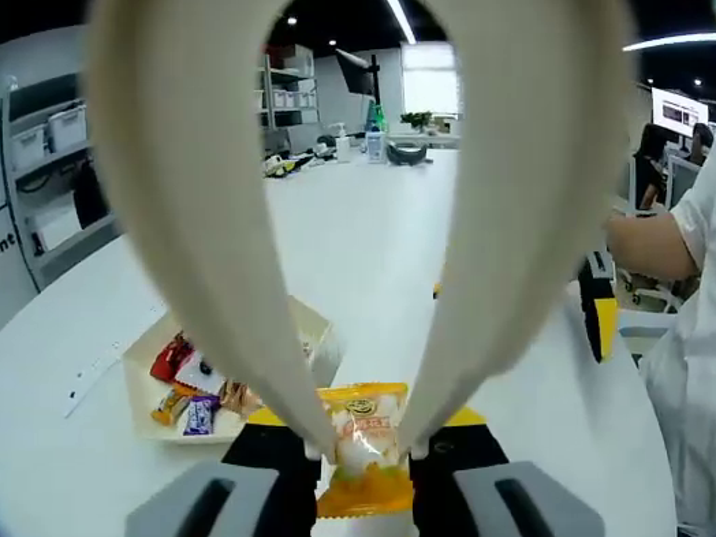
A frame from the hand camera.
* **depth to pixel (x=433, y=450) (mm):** 66
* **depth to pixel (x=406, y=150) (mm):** 1077
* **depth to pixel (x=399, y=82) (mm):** 4046
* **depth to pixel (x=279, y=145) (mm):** 3011
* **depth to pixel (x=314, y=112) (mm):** 3877
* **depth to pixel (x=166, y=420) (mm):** 166
